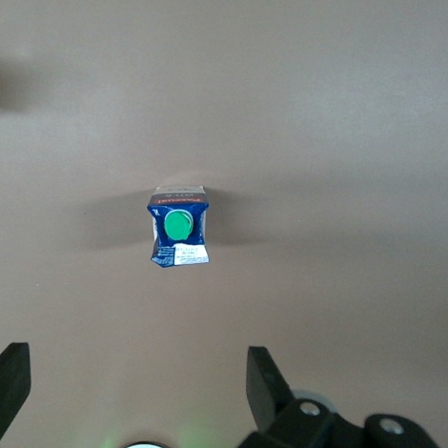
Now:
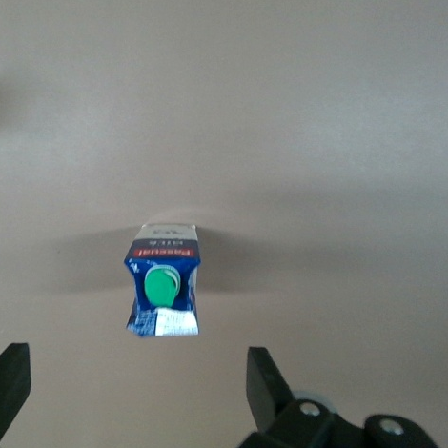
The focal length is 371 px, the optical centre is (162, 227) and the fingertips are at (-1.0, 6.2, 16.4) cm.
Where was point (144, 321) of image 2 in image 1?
[165, 254]
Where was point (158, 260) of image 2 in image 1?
[174, 206]
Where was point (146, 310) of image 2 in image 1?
[166, 246]
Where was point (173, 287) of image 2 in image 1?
[188, 224]
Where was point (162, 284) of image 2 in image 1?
[179, 222]
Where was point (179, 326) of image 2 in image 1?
[193, 256]
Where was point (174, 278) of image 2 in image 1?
[188, 218]
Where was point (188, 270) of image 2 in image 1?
[199, 212]
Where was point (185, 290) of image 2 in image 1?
[197, 228]
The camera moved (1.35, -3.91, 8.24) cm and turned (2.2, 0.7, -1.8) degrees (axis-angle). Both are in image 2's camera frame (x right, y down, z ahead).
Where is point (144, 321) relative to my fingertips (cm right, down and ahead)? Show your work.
Match in image 1: (165, 254)
Lens distortion: small
With the camera's turn undone = (165, 254) rotated by (-2.2, -0.7, 1.8) degrees = (159, 268)
Shift in y = 268 - 321 = -53 px
Pixels from centre = 268 - 227 = 41 px
Depth = (focal length * move down - pixels from centre * move ahead) / shift = (371 * (-3.91) - 41 * 8.24) / (-53) = (-1450.61 - 337.84) / (-53) = -1788.45 / (-53) = 33.7 cm
Right of the camera = (x - centre x) * depth / focal length = (144 - 162) * 33.7 / 371 = -1.6 cm
Down from the camera = (y - centre y) * depth / focal length = (321 - 227) * 33.7 / 371 = 8.5 cm
Offset = (right, down, depth) - fingertips = (-1.6, 8.5, 33.7) - (-1.0, 6.2, 16.4) = (-0.6, 2.3, 17.3) cm
Would closing now pinch that exact spot? no
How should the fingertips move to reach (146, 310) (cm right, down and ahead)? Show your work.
Match in image 1: (166, 246)
Lens distortion: small
With the camera's turn undone = (166, 246) rotated by (-2.2, -0.7, 1.8) degrees = (161, 260)
Shift in y = 260 - 310 = -50 px
Pixels from centre = 260 - 227 = 33 px
Depth = (focal length * move down - pixels from centre * move ahead) / shift = (371 * (-3.91) - 33 * 8.24) / (-50) = (-1450.61 - 271.92) / (-50) = -1722.53 / (-50) = 34.5 cm
Right of the camera = (x - centre x) * depth / focal length = (146 - 162) * 34.5 / 371 = -1.5 cm
Down from the camera = (y - centre y) * depth / focal length = (310 - 227) * 34.5 / 371 = 7.7 cm
Offset = (right, down, depth) - fingertips = (-1.5, 7.7, 34.5) - (-1.0, 6.2, 16.4) = (-0.5, 1.5, 18.1) cm
Would closing now pinch that exact spot? no
